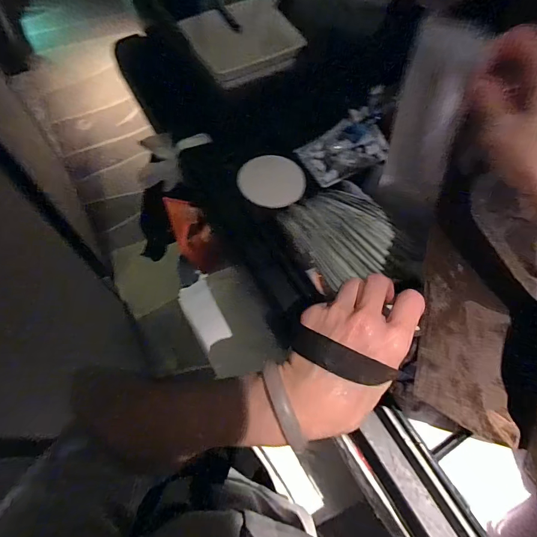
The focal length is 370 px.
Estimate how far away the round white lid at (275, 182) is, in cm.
47.8
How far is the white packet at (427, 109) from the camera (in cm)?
32.7
